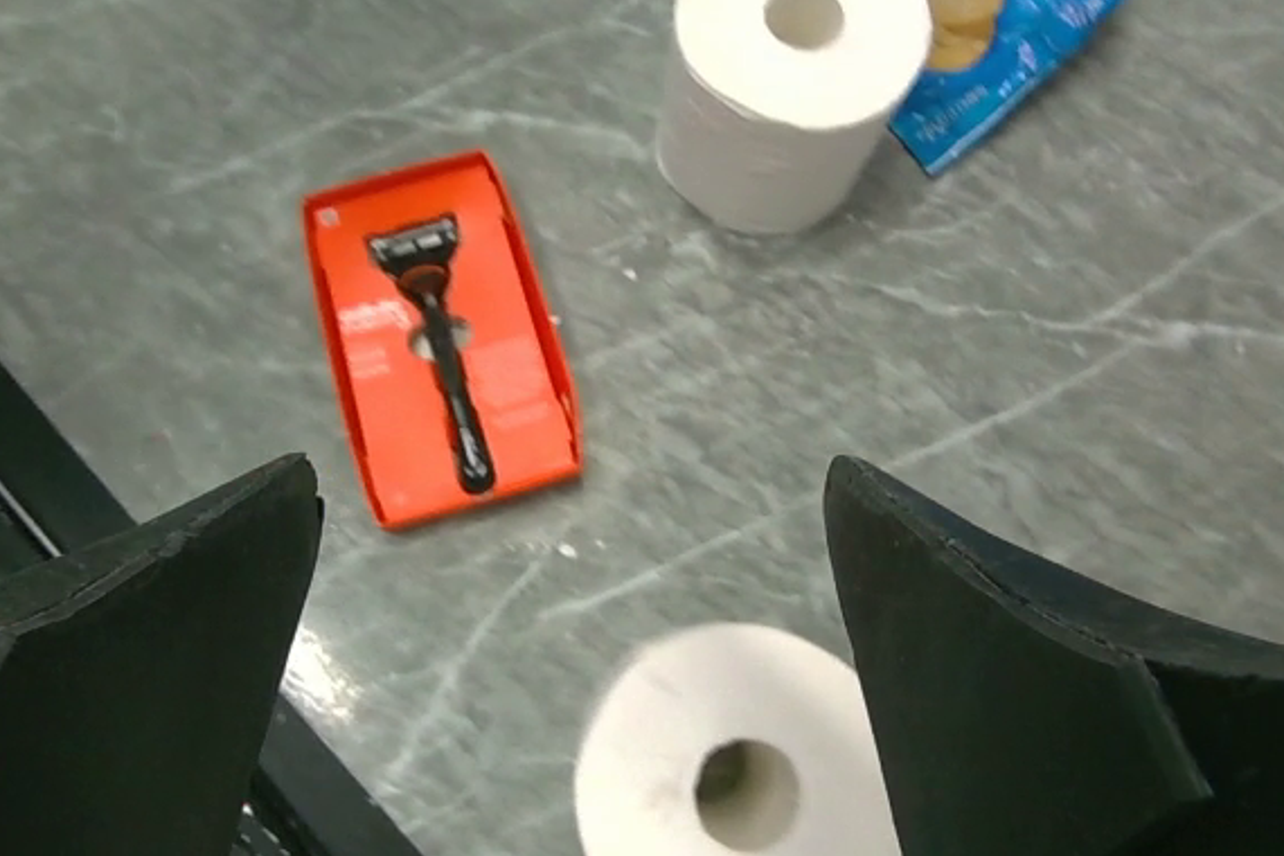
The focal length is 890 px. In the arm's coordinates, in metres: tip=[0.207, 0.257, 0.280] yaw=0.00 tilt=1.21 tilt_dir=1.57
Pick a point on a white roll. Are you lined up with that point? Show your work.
White roll: pixel (800, 19)
Going straight down, the gripper lands at: (595, 602)
Offset right in the picture ≈ 0.093 m
Offset up in the picture ≈ 0.246 m
Picture right, in the arm's axes = (cos(yaw), sin(yaw)) = (cos(0.00), sin(0.00)) = (1.000, 0.000)
Picture up, in the arm's axes = (-sin(yaw), cos(yaw)) = (0.000, 1.000)
Move = offset right × picture right + offset up × picture up = 0.093 × (1.000, 0.000) + 0.246 × (0.000, 1.000) = (0.093, 0.246) m
New position = tip + move = (0.207, 0.257) + (0.093, 0.246) = (0.300, 0.503) m
Distance to move = √(0.093² + 0.246²) = 0.263 m
Lined up (within 0.02 m)? 0.263 ≥ 0.02, so no
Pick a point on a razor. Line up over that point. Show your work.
Razor: pixel (415, 255)
Going straight down, the gripper lands at: (595, 602)
Offset right in the picture ≈ -0.089 m
Offset up in the picture ≈ 0.164 m
Picture right, in the arm's axes = (cos(yaw), sin(yaw)) = (cos(0.00), sin(0.00)) = (1.000, 0.000)
Picture up, in the arm's axes = (-sin(yaw), cos(yaw)) = (0.000, 1.000)
Move = offset right × picture right + offset up × picture up = -0.089 × (1.000, 0.000) + 0.164 × (0.000, 1.000) = (-0.089, 0.164) m
New position = tip + move = (0.207, 0.257) + (-0.089, 0.164) = (0.118, 0.421) m
Distance to move = √((-0.089)² + 0.164²) = 0.187 m
Already lined up (within 0.02 m)? 0.187 ≥ 0.02, so no
